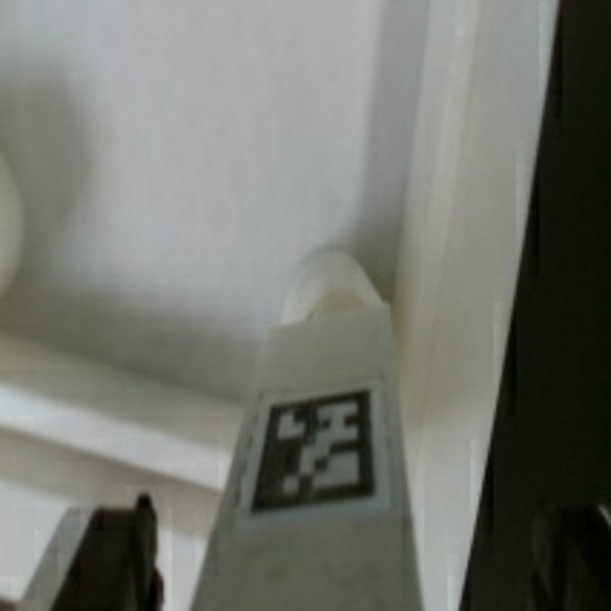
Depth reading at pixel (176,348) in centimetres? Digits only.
14.6
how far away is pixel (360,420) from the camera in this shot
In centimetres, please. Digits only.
8.4
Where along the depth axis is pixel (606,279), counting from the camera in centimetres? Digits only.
15.3
